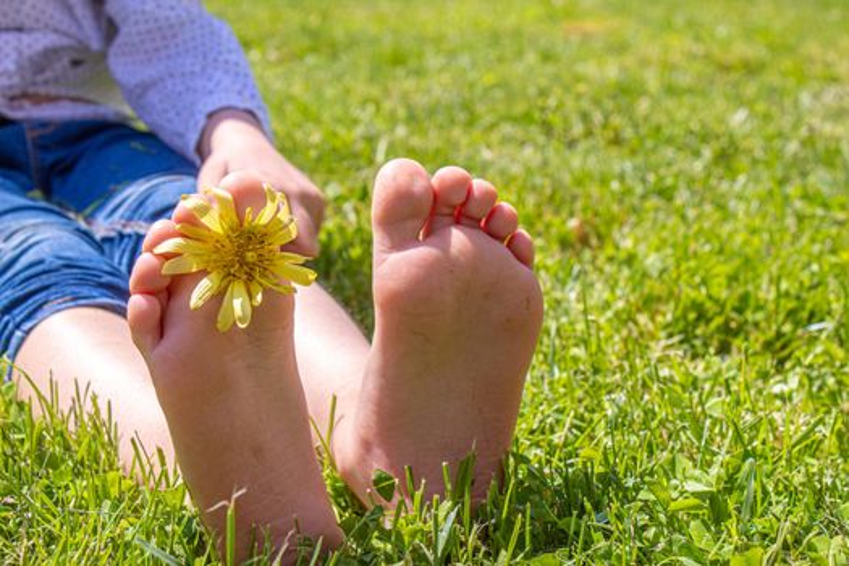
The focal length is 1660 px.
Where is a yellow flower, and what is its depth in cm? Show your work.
Pixel: (236, 254)
Edges: (159, 244), (314, 272)
Span in pixels = √((314 − 159)² + (272 − 244)²) = 158 px
Actual span ≈ 6.6 cm
Distance = focal length × actual span ÷ span in pixels = 1660 × 6.6 ÷ 158 = 69.3 cm
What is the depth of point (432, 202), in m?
0.758
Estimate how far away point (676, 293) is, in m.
1.033
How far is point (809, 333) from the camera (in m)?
0.980
